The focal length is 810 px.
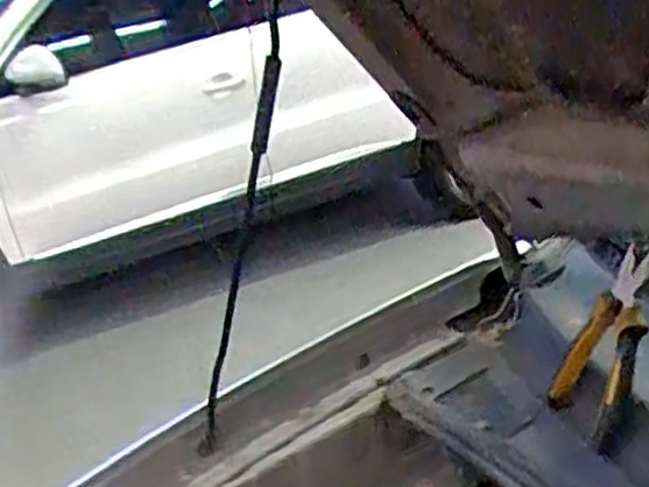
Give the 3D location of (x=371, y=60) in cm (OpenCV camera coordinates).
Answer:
(3.5, -13.8, 60.5)

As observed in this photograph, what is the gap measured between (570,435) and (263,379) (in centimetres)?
31.3

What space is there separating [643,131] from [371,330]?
413 millimetres

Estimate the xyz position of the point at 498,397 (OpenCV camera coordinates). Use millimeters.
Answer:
(171, 152, 793)

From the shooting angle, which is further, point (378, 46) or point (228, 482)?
point (228, 482)

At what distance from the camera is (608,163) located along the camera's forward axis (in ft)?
2.118

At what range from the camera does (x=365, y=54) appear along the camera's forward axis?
0.587 meters

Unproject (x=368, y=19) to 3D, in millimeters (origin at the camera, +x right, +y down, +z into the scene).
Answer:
(28, -144, 516)

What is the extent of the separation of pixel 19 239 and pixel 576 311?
6.399 feet

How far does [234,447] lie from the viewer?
0.829m

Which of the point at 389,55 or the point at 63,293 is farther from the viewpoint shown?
the point at 63,293

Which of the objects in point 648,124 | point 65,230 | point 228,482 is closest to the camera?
point 648,124

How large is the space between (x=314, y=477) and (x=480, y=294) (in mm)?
307

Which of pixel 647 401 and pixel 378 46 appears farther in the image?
pixel 647 401

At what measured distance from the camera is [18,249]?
256.6 cm

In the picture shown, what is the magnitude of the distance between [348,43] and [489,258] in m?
0.465

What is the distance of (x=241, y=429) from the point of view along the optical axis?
2.732 feet

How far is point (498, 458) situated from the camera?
73.8 centimetres

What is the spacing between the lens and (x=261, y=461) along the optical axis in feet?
2.643

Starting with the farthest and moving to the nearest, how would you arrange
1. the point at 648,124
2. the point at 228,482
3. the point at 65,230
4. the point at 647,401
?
the point at 65,230 → the point at 228,482 → the point at 647,401 → the point at 648,124

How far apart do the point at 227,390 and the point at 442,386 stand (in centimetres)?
22.3

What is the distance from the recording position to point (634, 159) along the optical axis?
613 millimetres

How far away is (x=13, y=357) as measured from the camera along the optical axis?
273.7 centimetres
